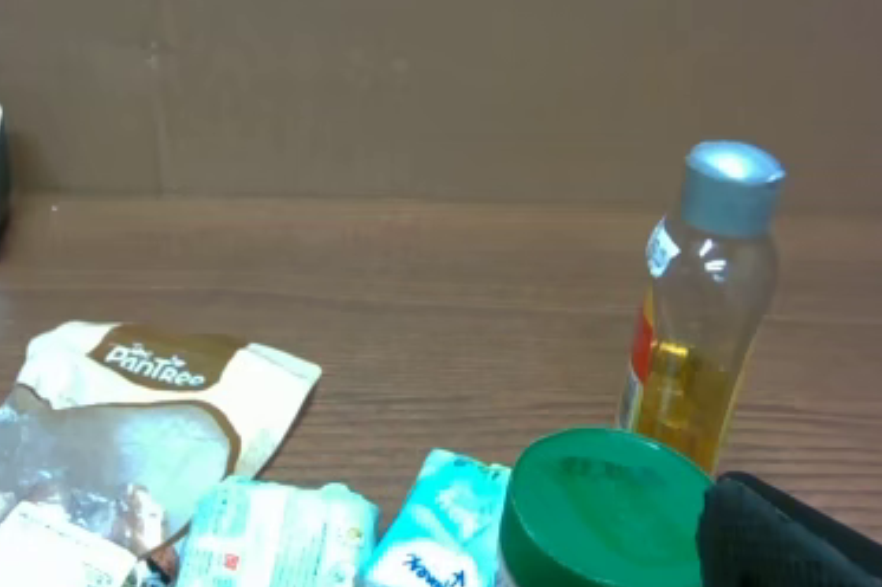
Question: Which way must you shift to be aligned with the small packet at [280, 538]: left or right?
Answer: Pretty sure it's left.

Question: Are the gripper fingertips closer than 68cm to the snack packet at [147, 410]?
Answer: yes

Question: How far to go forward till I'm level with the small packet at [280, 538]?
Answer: About 13.6cm, forward only.

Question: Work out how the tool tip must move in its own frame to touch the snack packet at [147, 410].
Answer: Shift 8.8cm left, 15.6cm down and 21.8cm forward.

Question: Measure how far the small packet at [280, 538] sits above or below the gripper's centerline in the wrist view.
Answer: Offset is 14.9cm down.

